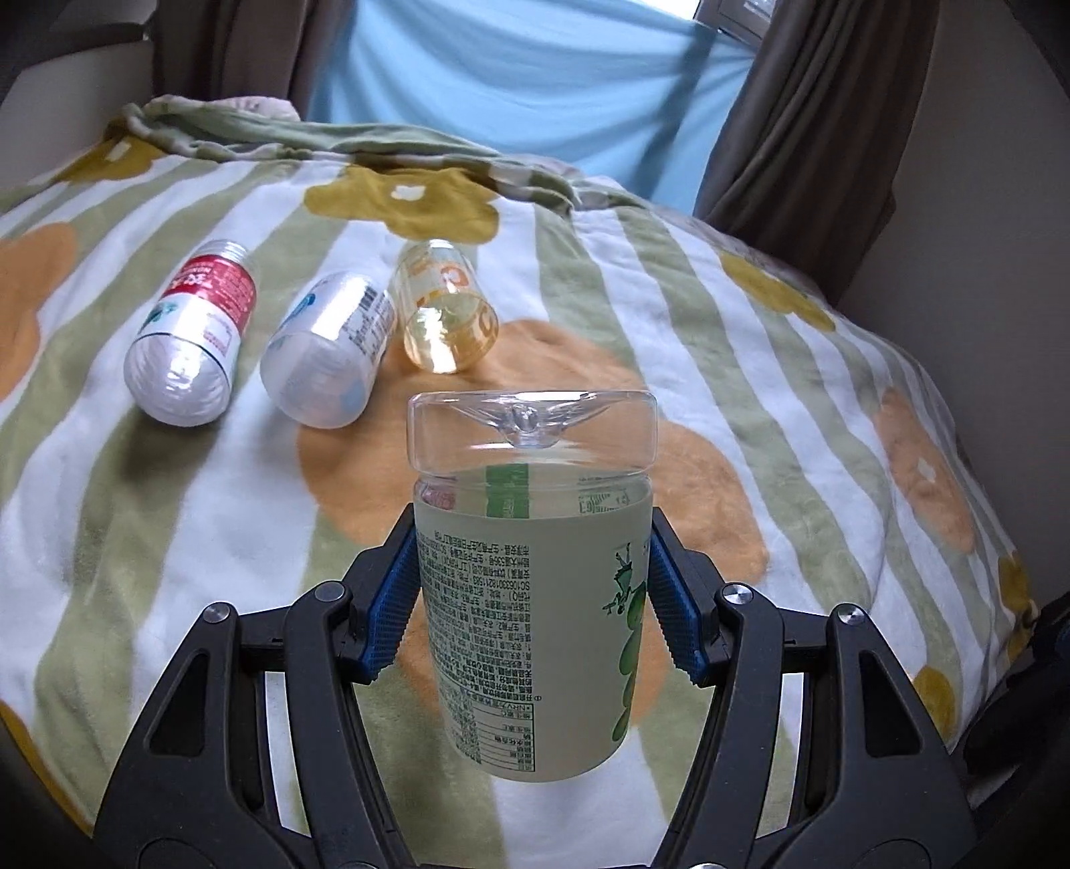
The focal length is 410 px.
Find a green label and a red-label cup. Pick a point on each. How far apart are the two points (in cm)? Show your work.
Green label: pixel (508, 491), depth ≈ 8.2 cm
Red-label cup: pixel (191, 335), depth ≈ 14.2 cm
Difference across the image ≈ 16.6 cm
Depth difference = 14.2 − 8.2 = 6.0 cm
Straight-line distance = √(difference across the image² + depth difference²) = √(16.6² + 6.0²) = 17.7 cm
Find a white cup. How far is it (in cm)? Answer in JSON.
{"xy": [328, 348], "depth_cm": 17.4}
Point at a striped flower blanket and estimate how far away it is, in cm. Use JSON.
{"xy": [770, 321], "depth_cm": 46.3}
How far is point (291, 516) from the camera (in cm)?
15.3
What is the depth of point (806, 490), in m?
0.278
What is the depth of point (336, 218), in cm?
36.2
